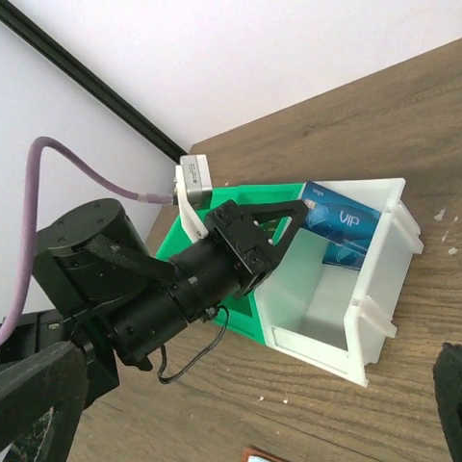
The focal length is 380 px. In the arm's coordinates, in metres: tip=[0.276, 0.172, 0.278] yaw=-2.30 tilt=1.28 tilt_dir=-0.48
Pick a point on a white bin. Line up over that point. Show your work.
White bin: pixel (325, 315)
Spot straight below the gripper: right of the picture
Gap right in the picture ≈ -0.115 m
Gap up in the picture ≈ 0.175 m
Picture right, in the arm's axes = (cos(yaw), sin(yaw)) = (cos(-2.30), sin(-2.30)) = (-0.666, -0.746)
Picture up, in the arm's axes = (-sin(yaw), cos(yaw)) = (0.746, -0.666)
Move = gap right · picture right + gap up · picture up = -0.115 · (-0.666, -0.746) + 0.175 · (0.746, -0.666) = (0.207, -0.031) m
Goal = tip + move = (0.276, 0.172) + (0.207, -0.031) = (0.483, 0.141) m
Length of the move = √(0.207² + (-0.031)²) = 0.209 m
Lined up to begin with (within 0.02 m)? 0.209 ≥ 0.02, so no
